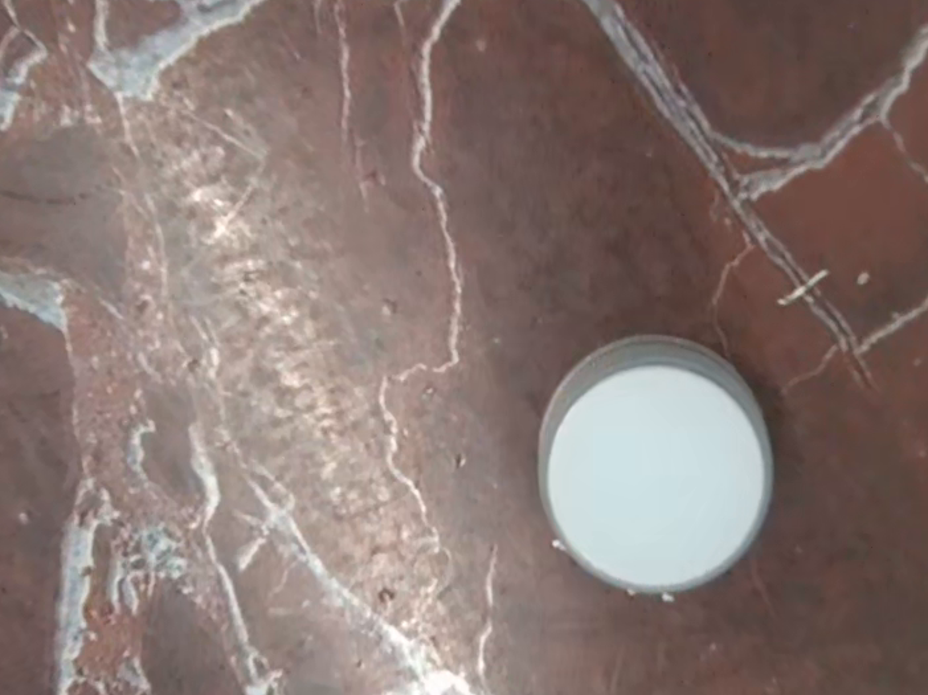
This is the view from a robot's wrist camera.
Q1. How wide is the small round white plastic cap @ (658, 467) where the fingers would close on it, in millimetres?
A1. Maybe 39 mm.

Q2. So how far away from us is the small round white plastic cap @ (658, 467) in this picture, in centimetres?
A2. Approximately 15.0 cm.

